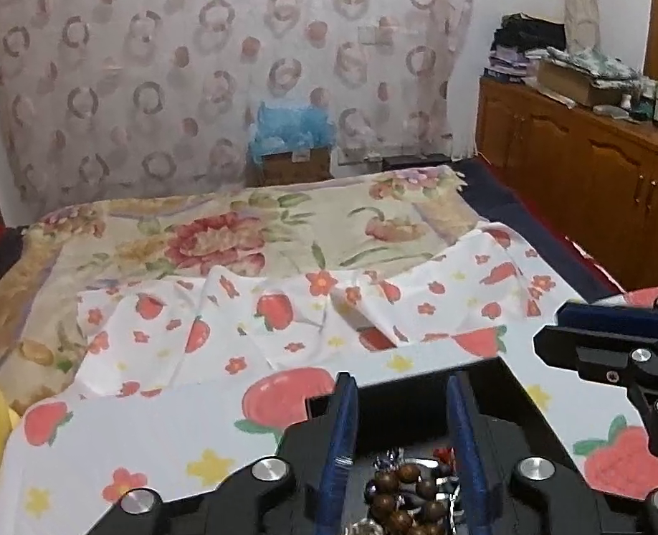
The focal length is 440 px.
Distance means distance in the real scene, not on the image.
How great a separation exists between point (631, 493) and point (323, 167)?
1.786 metres

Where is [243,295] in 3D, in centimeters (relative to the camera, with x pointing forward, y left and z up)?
(86.0, 17.0, -5.5)

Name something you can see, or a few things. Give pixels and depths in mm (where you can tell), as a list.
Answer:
- black jewelry tray (498,384): 261 mm
- strawberry-print sheet (154,434): 293 mm
- brown wooden-bead bracelet (405,498)
- wooden cabinet (656,204): 1147 mm

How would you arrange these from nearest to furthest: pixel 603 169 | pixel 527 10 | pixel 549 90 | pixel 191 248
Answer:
1. pixel 191 248
2. pixel 603 169
3. pixel 549 90
4. pixel 527 10

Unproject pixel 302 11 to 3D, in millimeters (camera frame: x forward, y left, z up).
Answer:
(1731, 161, 1134)

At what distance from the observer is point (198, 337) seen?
2.232ft

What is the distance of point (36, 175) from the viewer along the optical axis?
1757mm

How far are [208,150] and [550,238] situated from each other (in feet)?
5.042

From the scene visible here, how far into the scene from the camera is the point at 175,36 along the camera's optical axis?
1.646 m

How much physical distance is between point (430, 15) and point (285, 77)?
2.423 feet

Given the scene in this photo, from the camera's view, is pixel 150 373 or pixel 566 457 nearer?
pixel 566 457

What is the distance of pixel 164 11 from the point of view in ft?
5.163

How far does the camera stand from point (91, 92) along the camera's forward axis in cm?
165.7

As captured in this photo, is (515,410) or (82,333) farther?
(82,333)

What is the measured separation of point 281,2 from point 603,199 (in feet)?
5.154

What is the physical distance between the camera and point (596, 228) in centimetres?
145.1

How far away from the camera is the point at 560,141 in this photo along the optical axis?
1.583 m

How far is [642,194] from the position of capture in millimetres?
1201
